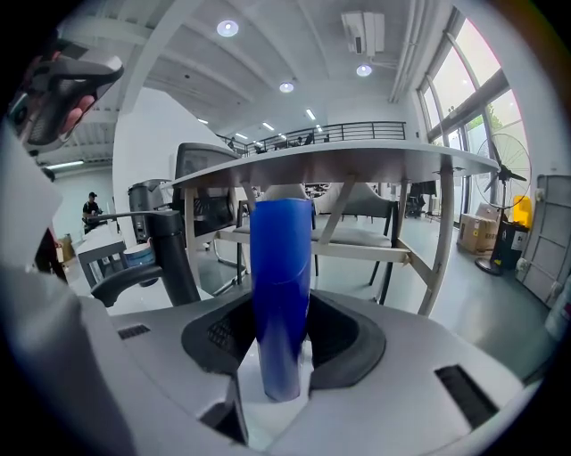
Seen from the camera, the blue cylindrical plastic bottle at (280, 286) lies at a depth of 7 centimetres.
Between the spot at pixel (219, 207) and the spot at pixel (201, 260), the one closer to the camera is the spot at pixel (219, 207).
Looking at the spot at pixel (224, 131) and the spot at pixel (197, 205), the camera sits closer to the spot at pixel (197, 205).
The z-distance from the camera to the spot at pixel (258, 146) is 584 centimetres.
